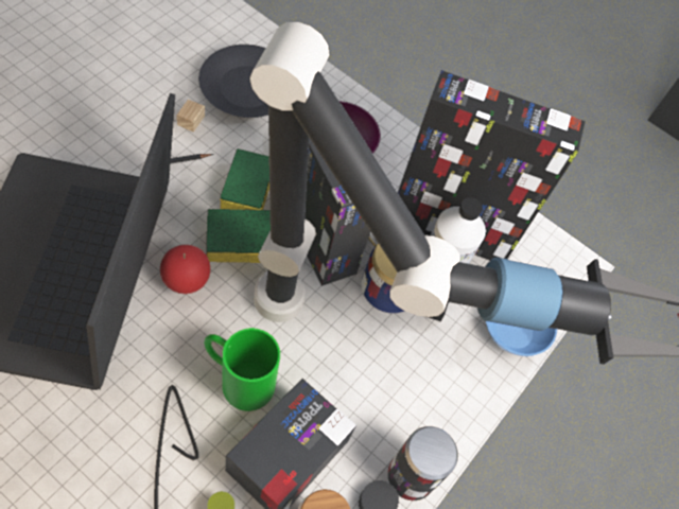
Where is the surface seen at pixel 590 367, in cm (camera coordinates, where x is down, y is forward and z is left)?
(32.0, 218.2, -71.0)

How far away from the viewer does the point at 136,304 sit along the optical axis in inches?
43.55

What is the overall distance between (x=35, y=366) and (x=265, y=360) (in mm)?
306

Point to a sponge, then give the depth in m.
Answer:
[246, 181], 1.189 m

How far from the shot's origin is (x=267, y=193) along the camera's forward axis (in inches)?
48.20

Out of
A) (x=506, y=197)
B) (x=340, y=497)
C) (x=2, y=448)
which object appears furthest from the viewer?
(x=506, y=197)

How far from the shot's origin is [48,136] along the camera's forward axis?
1.23 meters

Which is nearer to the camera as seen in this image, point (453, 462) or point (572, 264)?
point (453, 462)

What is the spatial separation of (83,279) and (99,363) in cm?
18.7

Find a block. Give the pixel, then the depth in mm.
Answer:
(190, 116), 1254 mm

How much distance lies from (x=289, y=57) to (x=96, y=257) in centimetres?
55.4

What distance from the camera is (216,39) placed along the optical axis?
54.45 inches

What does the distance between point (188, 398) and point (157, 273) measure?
19.9cm

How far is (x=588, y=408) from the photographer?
2117 millimetres

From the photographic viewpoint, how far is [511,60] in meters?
2.75

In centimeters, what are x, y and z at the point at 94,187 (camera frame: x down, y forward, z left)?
(-10.3, 118.1, 37.4)

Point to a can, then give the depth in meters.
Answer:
(422,462), 0.923 meters

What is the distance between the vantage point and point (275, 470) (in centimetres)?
94.3

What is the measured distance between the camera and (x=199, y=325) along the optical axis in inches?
43.46

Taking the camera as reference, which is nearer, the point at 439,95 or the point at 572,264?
the point at 439,95
